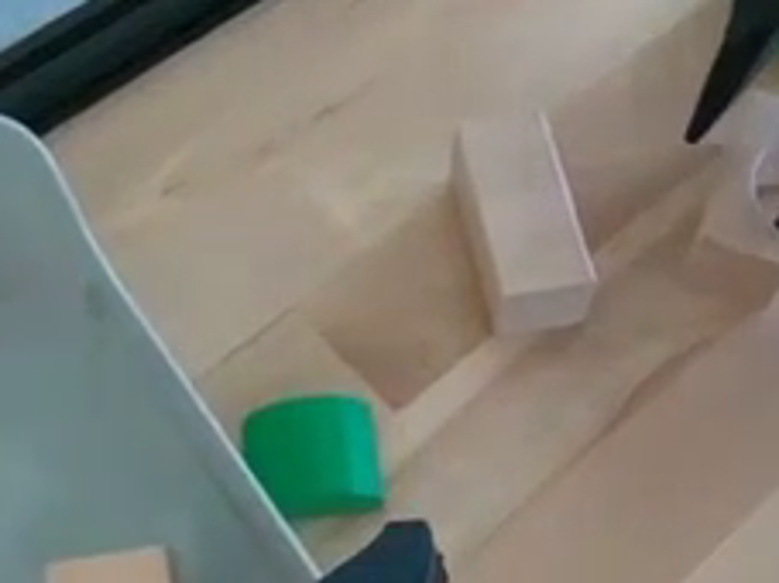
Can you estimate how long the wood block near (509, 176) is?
66 mm.
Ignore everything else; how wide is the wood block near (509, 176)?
33 mm.
